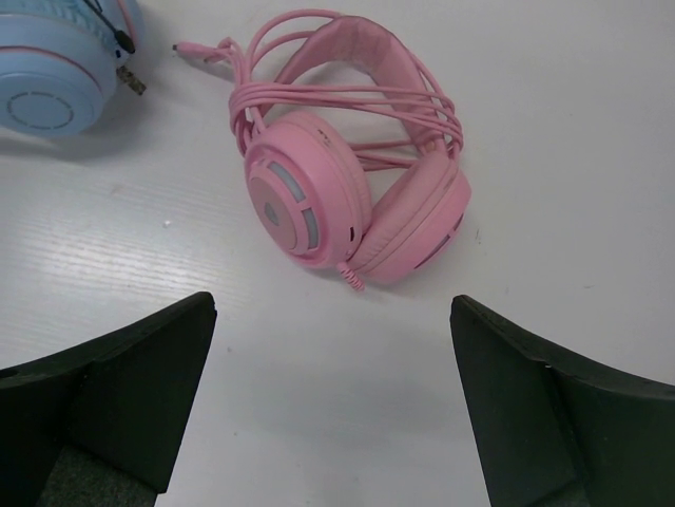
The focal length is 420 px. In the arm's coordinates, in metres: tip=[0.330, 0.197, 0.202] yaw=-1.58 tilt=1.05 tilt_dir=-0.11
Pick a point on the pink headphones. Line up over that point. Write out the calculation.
Pink headphones: at (306, 176)
Spot straight below the gripper: (300, 314)
Offset right in the image ≈ -0.005 m
Offset up in the image ≈ 0.077 m
Image right, in the arm's axes = (cos(yaw), sin(yaw)) = (cos(-1.58), sin(-1.58)) = (-0.009, -1.000)
Image up, in the arm's axes = (-sin(yaw), cos(yaw)) = (1.000, -0.009)
Move = offset right × image right + offset up × image up = -0.005 × (-0.009, -1.000) + 0.077 × (1.000, -0.009) = (0.077, 0.004) m
Goal = tip + move = (0.330, 0.197) + (0.077, 0.004) = (0.407, 0.201) m
Distance to move = √(0.077² + 0.004²) = 0.077 m
Lined up before moving (within 0.02 m)? 0.077 ≥ 0.02, so no
